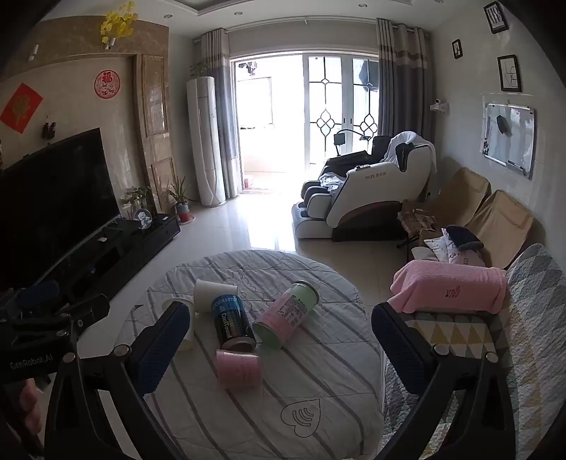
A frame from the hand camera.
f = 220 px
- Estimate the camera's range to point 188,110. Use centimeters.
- About 215.5 centimeters
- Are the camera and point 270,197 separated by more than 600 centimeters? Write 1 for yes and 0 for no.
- 0
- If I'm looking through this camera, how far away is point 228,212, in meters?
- About 2.612 meters
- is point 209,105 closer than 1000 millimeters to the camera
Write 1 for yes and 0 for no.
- 0
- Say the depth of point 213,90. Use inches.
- About 84.2 inches
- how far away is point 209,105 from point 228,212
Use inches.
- About 53.8 inches
